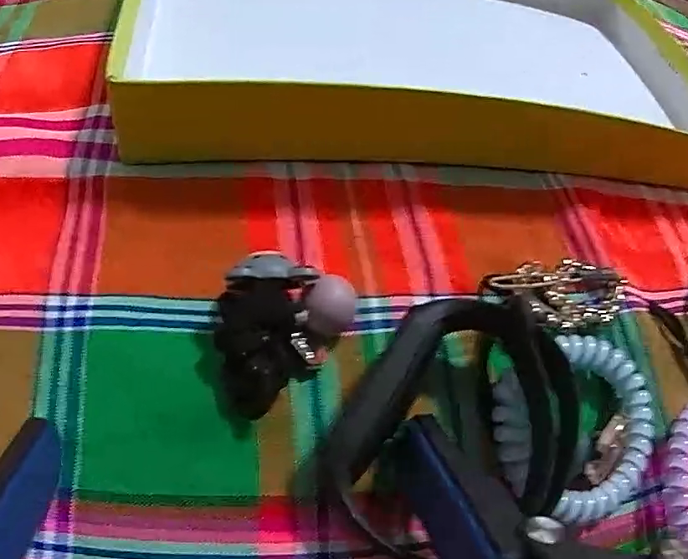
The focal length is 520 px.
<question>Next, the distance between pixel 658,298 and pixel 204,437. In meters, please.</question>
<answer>0.160 meters</answer>
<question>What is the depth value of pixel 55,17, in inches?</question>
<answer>7.6 inches</answer>
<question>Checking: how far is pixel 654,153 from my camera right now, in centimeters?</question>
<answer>18.0 centimeters</answer>
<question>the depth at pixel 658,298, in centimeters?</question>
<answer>16.4 centimeters</answer>
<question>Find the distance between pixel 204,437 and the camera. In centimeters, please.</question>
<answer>11.4 centimeters</answer>
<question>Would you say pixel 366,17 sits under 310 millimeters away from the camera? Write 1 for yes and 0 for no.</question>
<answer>1</answer>
